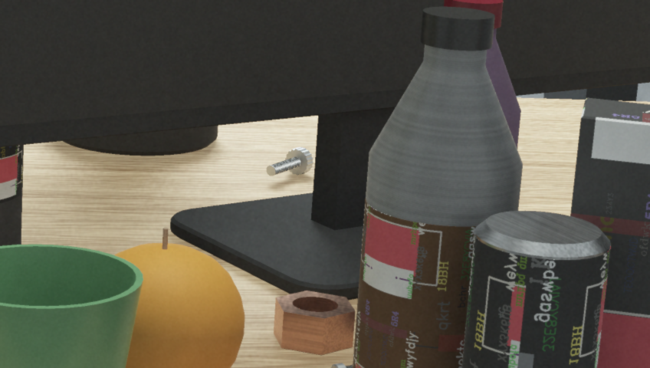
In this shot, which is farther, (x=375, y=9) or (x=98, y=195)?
(x=98, y=195)

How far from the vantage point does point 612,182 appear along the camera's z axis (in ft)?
2.30

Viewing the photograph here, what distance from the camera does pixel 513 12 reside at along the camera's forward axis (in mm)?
1127

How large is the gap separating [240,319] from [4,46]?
20.7 centimetres

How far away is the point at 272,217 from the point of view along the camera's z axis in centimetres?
111.3

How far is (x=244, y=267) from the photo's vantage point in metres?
1.03

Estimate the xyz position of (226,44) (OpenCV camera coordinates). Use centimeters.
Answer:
(-5.6, -7.9, 99.8)

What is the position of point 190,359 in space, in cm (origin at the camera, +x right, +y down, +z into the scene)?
(-6.2, 8.1, 80.0)

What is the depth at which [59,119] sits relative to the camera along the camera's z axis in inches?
37.15

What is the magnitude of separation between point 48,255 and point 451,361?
7.29 inches

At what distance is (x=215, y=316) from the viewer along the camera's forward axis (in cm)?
80.5

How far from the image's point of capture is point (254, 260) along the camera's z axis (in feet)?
3.36

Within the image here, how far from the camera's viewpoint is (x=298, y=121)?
1.42m

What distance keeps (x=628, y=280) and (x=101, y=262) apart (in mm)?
229

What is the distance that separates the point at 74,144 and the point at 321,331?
0.44 m

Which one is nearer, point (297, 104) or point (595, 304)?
point (595, 304)

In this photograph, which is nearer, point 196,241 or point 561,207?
point 196,241
